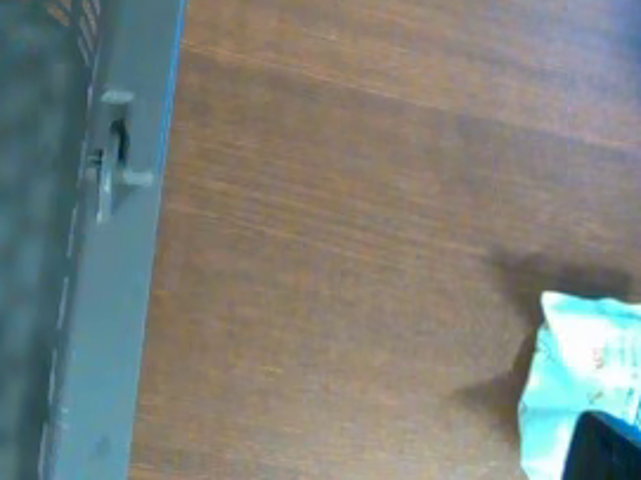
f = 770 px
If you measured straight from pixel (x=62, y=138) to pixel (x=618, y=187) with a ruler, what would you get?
0.35m.
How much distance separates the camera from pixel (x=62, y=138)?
0.42m.
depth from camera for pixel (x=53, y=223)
0.42m.
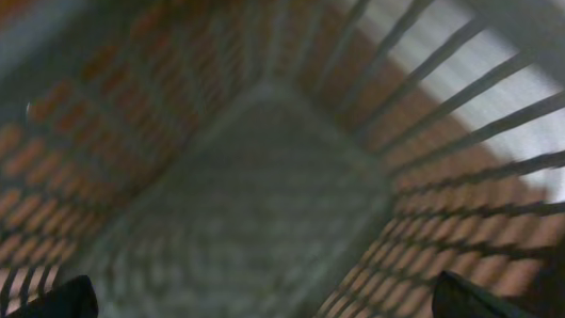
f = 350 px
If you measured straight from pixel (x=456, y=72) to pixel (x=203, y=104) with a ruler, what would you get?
0.23m.
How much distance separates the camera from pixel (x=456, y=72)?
0.26m.
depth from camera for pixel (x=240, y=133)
0.43m.
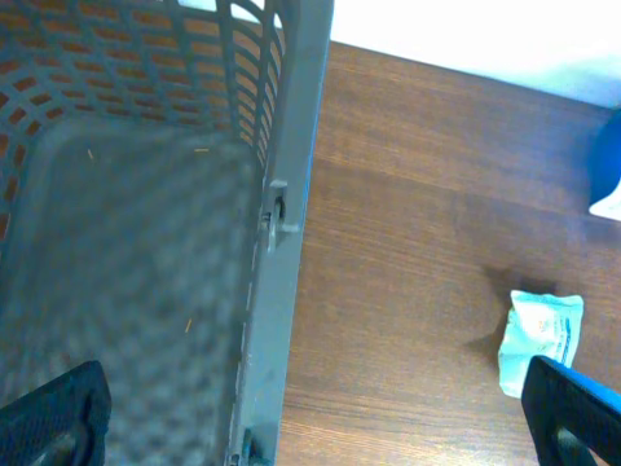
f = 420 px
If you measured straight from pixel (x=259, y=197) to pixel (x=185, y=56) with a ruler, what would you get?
0.17m.
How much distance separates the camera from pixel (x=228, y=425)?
0.42m.
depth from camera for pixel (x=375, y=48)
0.51m.
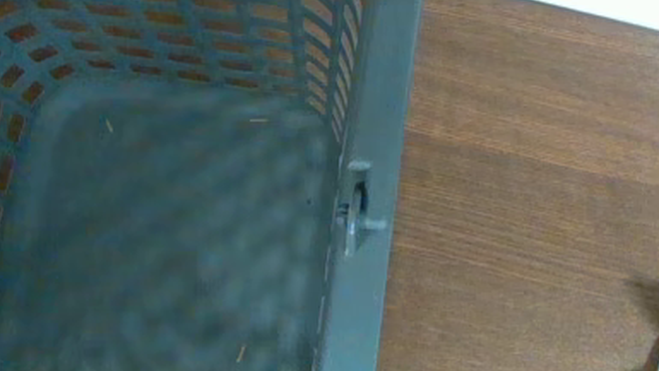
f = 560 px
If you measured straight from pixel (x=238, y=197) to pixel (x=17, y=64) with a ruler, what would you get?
0.17m.
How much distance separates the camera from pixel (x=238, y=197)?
0.46m.
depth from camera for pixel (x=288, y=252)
0.45m.
